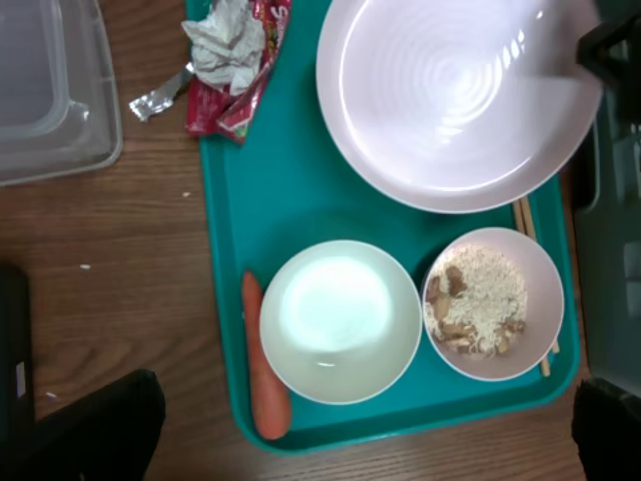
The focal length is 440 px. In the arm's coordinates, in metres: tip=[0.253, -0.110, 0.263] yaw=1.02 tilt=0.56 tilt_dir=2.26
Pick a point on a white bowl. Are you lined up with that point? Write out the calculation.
White bowl: pixel (339, 305)
Going straight down, the gripper lands at: (305, 304)
Offset right in the picture: about 0.029 m
Offset up in the picture: about -0.001 m
Picture right, in the arm's axes = (cos(yaw), sin(yaw)) = (cos(1.02), sin(1.02)) = (0.523, 0.852)
Picture up, in the arm's axes = (-sin(yaw), cos(yaw)) = (-0.852, 0.523)
Move = offset right * picture right + offset up * picture up = 0.029 * (0.523, 0.852) + (-0.001) * (-0.852, 0.523) = (0.016, 0.024) m
Goal = tip + move = (0.253, -0.110) + (0.016, 0.024) = (0.269, -0.086) m
Length of the move = sqrt(0.016^2 + 0.024^2) = 0.029 m
Lined up (within 0.02 m)? 0.029 >= 0.02, so no
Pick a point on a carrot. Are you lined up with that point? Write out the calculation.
Carrot: pixel (269, 392)
Going straight down, the gripper lands at: (305, 304)
Offset right in the picture: about -0.026 m
Offset up in the picture: about -0.064 m
Picture right, in the arm's axes = (cos(yaw), sin(yaw)) = (cos(1.02), sin(1.02)) = (0.523, 0.852)
Picture up, in the arm's axes = (-sin(yaw), cos(yaw)) = (-0.852, 0.523)
Move = offset right * picture right + offset up * picture up = -0.026 * (0.523, 0.852) + (-0.064) * (-0.852, 0.523) = (0.041, -0.056) m
Goal = tip + move = (0.253, -0.110) + (0.041, -0.056) = (0.294, -0.166) m
Length of the move = sqrt(0.041^2 + (-0.056)^2) = 0.069 m
Lined up (within 0.02 m)? 0.069 >= 0.02, so no
